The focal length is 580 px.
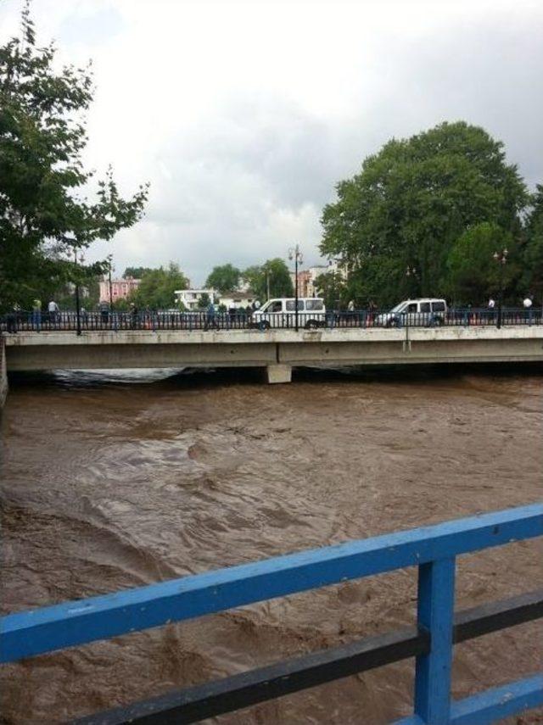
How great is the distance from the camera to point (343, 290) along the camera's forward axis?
6222 cm

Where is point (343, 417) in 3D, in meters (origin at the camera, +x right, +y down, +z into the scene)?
(2.27, 1.75, 18.41)

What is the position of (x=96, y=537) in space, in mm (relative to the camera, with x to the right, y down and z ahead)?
(-2453, 2447, 8133)

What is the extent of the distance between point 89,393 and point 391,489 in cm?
1606

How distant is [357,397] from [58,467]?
13.0 meters

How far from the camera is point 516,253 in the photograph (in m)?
44.1

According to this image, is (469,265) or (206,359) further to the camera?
(469,265)

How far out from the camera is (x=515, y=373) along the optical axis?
28.1 meters

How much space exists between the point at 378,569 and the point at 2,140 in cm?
734

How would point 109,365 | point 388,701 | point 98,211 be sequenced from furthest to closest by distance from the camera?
point 109,365 → point 98,211 → point 388,701

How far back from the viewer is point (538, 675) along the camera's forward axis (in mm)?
2398

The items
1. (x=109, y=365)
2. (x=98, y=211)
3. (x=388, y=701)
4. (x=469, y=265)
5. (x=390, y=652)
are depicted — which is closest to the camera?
(x=390, y=652)

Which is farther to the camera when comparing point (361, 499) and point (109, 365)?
point (109, 365)

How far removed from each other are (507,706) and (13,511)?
8656 mm

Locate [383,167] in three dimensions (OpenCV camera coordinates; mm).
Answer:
(10161, -17772, 52906)

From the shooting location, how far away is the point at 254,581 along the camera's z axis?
5.88 ft

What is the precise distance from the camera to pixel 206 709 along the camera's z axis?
179 cm

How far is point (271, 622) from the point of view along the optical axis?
5770 mm

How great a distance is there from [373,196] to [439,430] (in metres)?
40.8

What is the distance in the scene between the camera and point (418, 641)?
6.68ft

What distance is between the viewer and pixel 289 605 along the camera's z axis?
6.09 m

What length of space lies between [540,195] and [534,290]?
8679 millimetres

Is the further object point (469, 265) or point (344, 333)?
point (469, 265)
